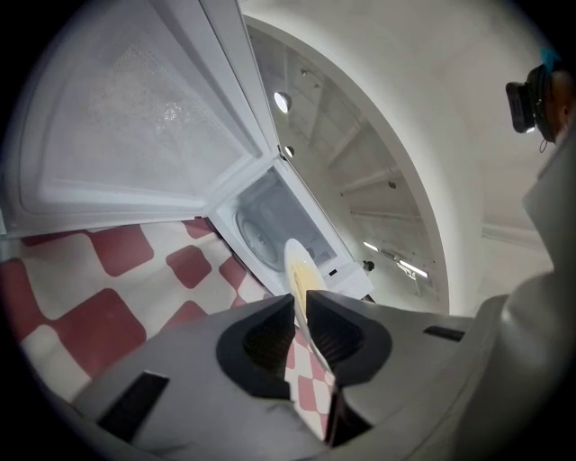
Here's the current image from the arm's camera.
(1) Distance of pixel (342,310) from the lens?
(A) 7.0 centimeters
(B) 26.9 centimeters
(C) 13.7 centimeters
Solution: A
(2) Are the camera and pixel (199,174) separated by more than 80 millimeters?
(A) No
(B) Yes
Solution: B
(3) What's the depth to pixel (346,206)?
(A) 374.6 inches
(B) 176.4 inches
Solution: B
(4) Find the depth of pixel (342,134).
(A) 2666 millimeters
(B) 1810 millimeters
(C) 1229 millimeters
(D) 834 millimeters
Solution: A
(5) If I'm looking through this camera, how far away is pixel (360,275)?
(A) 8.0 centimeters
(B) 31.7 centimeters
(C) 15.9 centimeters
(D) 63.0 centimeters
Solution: B
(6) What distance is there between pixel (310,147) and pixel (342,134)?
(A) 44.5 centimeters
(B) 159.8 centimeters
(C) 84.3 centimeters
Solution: B
